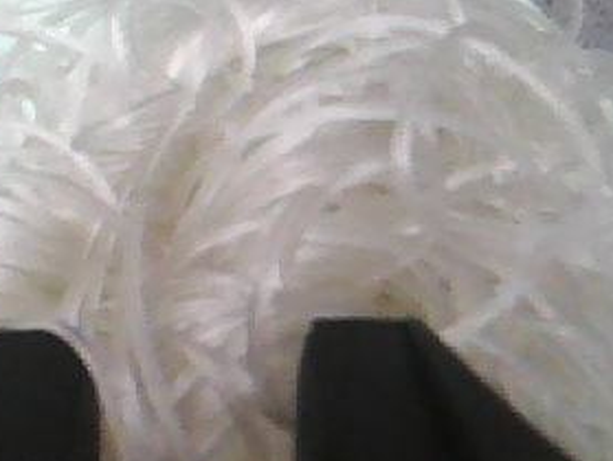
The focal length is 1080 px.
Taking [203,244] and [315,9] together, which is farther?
[315,9]

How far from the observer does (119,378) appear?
13.4 centimetres

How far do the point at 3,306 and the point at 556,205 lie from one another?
0.079 m

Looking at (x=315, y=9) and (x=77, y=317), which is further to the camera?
(x=315, y=9)

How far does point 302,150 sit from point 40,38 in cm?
5.9

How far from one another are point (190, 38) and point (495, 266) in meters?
0.059

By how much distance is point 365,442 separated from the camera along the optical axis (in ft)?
0.311

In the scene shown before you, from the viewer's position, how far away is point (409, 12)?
17.4 centimetres

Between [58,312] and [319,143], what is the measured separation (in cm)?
4.3

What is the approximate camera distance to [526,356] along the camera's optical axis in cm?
14.9

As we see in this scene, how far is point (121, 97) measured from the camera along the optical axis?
167 mm

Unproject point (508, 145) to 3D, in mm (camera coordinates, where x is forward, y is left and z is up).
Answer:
(160, -29, 12)

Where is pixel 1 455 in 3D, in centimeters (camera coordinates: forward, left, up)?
(9.0, 2.5, -1.9)

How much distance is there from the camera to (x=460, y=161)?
15.7 cm

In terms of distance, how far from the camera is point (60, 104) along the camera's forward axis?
168 mm

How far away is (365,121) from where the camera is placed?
155 mm

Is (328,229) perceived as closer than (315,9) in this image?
Yes

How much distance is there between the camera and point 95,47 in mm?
174

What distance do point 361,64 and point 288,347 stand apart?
46mm

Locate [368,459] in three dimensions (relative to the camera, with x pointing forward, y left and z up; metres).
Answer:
(0.093, -0.005, -0.019)
